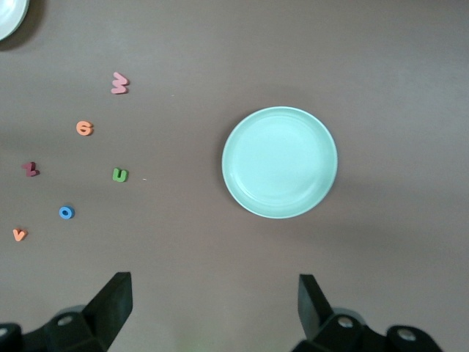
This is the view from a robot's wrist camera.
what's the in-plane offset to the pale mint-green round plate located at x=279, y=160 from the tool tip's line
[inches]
3.6 inches to the right and 1.9 inches up
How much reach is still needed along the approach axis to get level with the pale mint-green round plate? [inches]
14.0 inches
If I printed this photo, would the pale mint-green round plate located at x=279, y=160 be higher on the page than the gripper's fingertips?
yes
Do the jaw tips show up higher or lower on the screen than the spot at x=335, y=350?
higher
